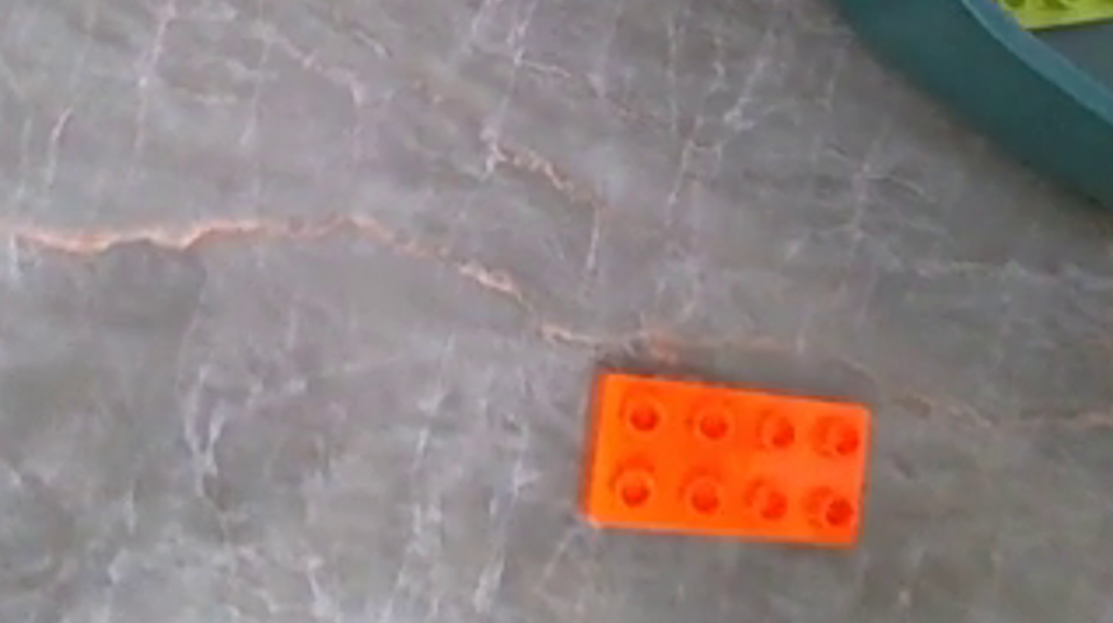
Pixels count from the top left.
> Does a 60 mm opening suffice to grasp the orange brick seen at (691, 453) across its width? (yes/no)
Yes
